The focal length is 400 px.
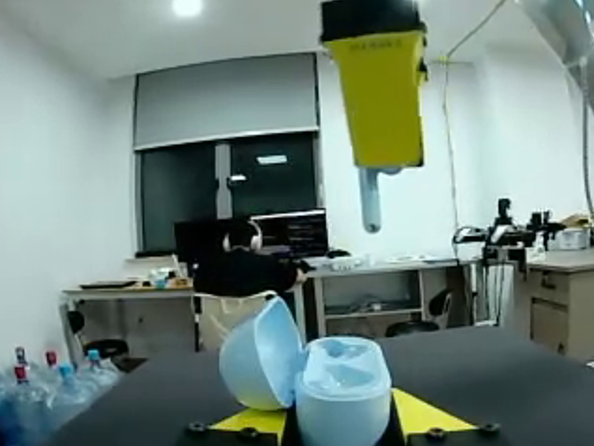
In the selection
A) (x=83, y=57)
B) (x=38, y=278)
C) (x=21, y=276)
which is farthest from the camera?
(x=83, y=57)

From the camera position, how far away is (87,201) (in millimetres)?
2834

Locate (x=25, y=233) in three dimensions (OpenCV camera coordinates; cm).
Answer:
(-172.6, 3.8, 206.6)

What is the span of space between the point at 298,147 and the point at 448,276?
1537mm

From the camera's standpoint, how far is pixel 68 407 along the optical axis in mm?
1318

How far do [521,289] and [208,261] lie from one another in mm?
1721

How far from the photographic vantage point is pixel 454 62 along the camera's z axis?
118.37 inches

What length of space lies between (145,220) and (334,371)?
3.341 meters

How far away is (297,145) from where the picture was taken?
10.331ft

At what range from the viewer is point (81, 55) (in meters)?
2.547

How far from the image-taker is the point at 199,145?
321.5 centimetres

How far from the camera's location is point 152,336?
2.809 meters

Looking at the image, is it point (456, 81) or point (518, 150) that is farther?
point (456, 81)

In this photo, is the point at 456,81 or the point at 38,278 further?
the point at 456,81

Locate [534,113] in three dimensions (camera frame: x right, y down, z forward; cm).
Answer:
(190.4, -92.8, 270.5)

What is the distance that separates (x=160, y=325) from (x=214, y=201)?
1.069 meters

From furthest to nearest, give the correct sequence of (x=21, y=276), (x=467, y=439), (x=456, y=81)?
1. (x=456, y=81)
2. (x=21, y=276)
3. (x=467, y=439)

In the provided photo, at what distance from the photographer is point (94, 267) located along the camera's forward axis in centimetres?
284.3

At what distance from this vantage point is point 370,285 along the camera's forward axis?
2.793m

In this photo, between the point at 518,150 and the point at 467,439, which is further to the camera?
the point at 518,150

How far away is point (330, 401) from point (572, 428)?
343 millimetres

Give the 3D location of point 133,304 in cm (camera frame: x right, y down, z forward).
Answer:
(-127.5, 61.0, 283.5)

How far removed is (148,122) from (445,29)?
250.5cm
